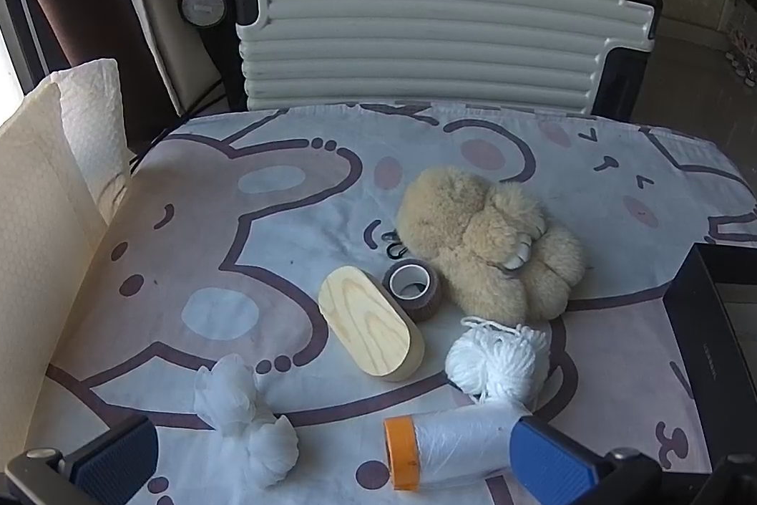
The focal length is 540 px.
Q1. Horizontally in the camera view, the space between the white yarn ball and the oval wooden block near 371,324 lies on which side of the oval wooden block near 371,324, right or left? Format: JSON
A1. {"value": "right"}

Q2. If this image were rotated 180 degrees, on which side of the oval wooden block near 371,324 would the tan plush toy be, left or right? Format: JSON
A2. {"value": "left"}

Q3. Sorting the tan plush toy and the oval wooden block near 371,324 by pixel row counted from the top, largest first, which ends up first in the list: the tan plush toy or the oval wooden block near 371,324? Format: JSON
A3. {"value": "the oval wooden block"}

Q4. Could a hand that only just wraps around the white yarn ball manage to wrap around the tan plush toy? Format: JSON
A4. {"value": "no"}

